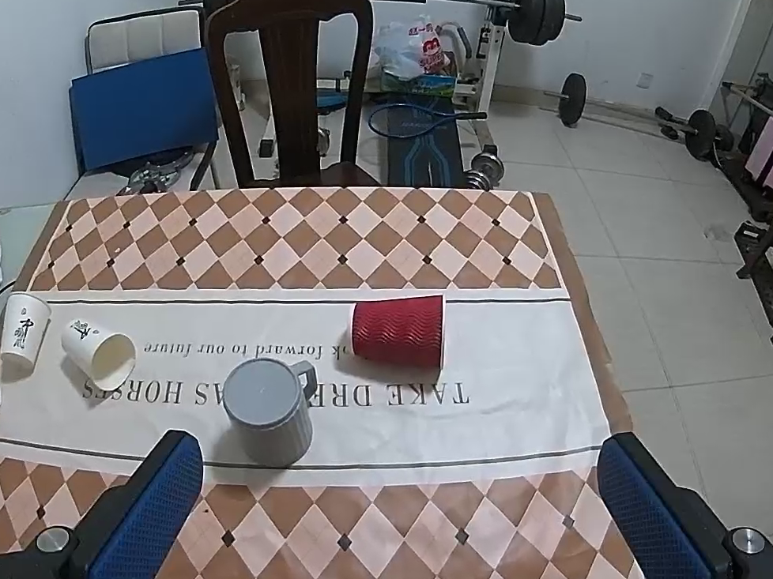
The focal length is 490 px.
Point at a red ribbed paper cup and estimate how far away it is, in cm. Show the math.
Position in the image: (400, 333)
Edges: (352, 332), (443, 332)
Size in pixels = 443 - 352 = 91 px
Actual size ≈ 10.6 cm
Distance from the camera = focal length · actual size / size in pixels = 490 · 10.6 / 91 = 57.1 cm
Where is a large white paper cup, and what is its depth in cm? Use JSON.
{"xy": [27, 319], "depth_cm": 53.4}
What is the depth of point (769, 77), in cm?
229.2
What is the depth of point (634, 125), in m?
2.662
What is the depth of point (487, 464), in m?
0.534
